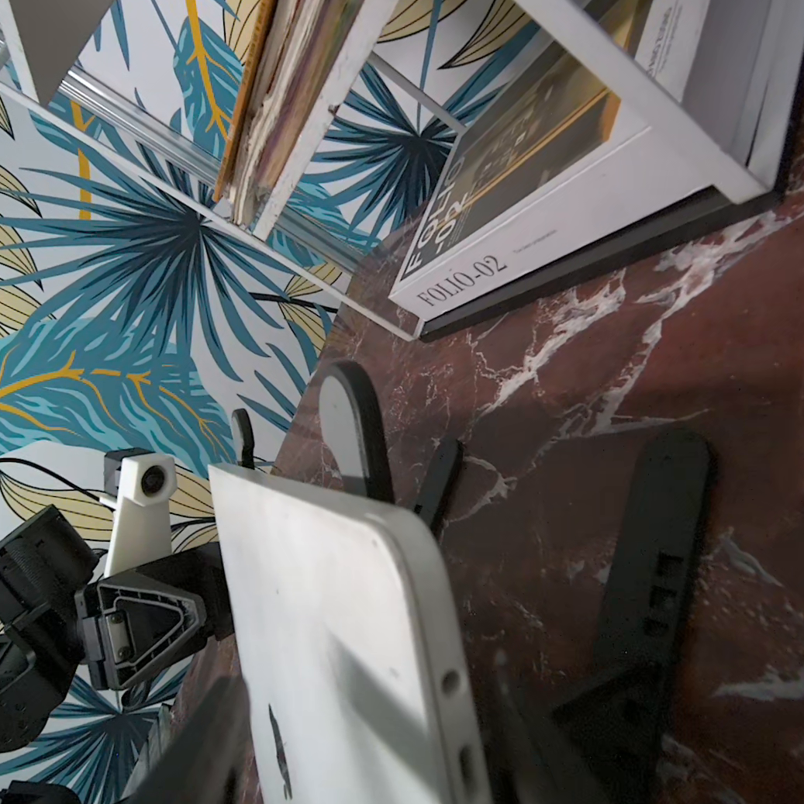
Input: Measure how far the laptop is from the gripper's fingertips. Give it in inches.
Output: 0.3
